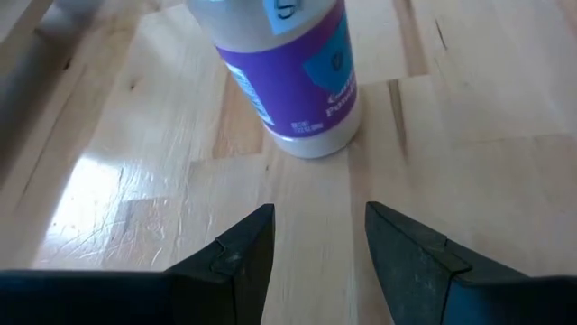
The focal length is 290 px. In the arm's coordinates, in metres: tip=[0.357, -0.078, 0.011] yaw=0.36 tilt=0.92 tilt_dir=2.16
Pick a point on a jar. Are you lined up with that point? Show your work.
Jar: pixel (288, 73)
Going straight down, the gripper lands at: (326, 231)
Gap right in the image ≈ 0.001 m
Gap up in the image ≈ 0.036 m
Image right, in the arm's axes = (cos(yaw), sin(yaw)) = (cos(0.36), sin(0.36)) = (0.936, 0.352)
Image up, in the arm's axes = (-sin(yaw), cos(yaw)) = (-0.352, 0.936)
Move = gap right × image right + gap up × image up = 0.001 × (0.936, 0.352) + 0.036 × (-0.352, 0.936) = (-0.012, 0.034) m
Target = tip + move = (0.357, -0.078) + (-0.012, 0.034) = (0.345, -0.044) m
Length of the move = √((-0.012)² + 0.034²) = 0.036 m
Lined up (within 0.02 m)? 0.036 ≥ 0.02, so no
